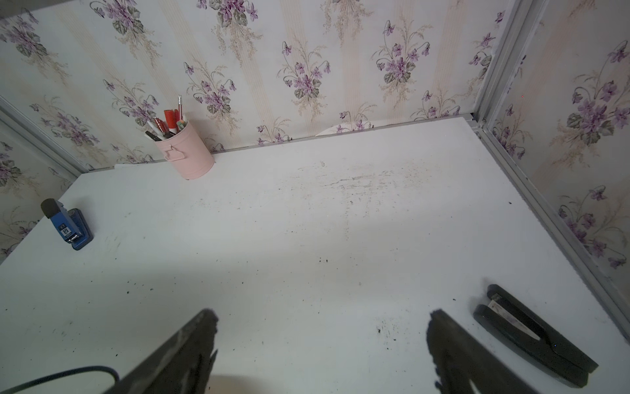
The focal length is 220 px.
Kindly provide the distance between the spot at pixel (330, 140) and the spot at pixel (485, 299). Use millimetres.
Answer: About 429 mm.
How much distance separates the camera from the spot at pixel (362, 221), in millimetres?
Answer: About 415 mm.
What's the distance to the spot at pixel (541, 230) from the camera position, in millimetres?
Answer: About 351 mm.
Is the spot at pixel (330, 140) further away from the camera than the spot at pixel (485, 299)?
Answer: Yes.
I need to know if the spot at pixel (272, 72) is closer than 300 mm to the camera.
Answer: No.
